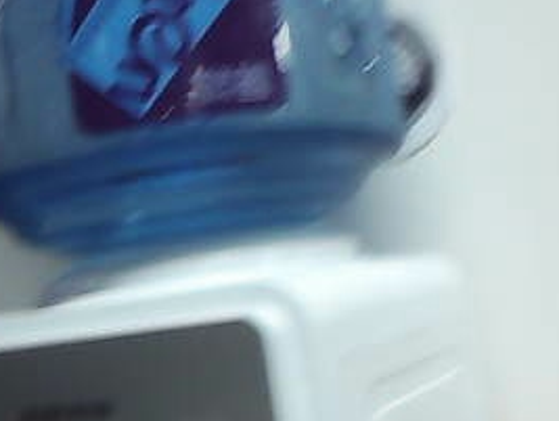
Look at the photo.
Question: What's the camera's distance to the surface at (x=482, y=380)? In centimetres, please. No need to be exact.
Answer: 61 cm.

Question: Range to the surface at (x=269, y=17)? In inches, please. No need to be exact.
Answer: Maybe 19 in.

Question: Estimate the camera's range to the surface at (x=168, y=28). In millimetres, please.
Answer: About 467 mm from the camera.

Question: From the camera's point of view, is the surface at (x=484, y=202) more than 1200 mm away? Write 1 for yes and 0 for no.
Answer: 0

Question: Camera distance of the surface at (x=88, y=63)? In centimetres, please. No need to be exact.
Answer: Depth: 46 cm.

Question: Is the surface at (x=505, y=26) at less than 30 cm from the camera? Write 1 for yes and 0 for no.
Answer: 0

